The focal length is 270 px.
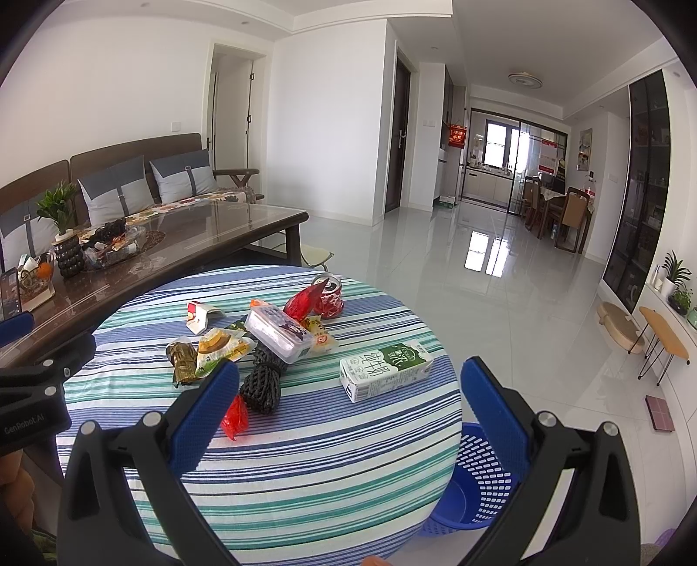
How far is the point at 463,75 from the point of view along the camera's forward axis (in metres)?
3.030

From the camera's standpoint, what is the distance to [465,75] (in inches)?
118.67

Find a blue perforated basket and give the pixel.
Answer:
[475, 479]

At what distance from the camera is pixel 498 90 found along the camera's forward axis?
11.115 ft

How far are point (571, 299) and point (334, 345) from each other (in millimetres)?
2236

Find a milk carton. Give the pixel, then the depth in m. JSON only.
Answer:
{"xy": [386, 370], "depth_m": 0.322}

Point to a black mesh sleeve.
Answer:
[262, 379]

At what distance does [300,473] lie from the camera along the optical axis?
225 millimetres

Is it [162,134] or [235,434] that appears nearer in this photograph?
[235,434]

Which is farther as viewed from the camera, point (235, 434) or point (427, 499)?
point (235, 434)

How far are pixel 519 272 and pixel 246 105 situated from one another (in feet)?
11.586

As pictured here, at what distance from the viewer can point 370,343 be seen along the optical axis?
0.426m

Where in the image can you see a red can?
(329, 296)

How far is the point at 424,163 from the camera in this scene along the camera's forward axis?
339.0 centimetres

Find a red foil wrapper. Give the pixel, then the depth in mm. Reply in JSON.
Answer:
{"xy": [305, 303], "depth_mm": 394}

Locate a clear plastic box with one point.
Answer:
(279,333)

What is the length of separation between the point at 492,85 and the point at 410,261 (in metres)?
4.257

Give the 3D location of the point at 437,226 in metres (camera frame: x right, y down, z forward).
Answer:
(1.081, -0.760, 3.078)

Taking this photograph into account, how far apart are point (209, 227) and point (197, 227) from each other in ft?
0.168

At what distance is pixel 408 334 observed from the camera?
0.453 m

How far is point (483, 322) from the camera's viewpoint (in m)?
1.335

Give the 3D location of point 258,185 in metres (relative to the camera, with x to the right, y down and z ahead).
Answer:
(-1.110, -1.289, 3.040)
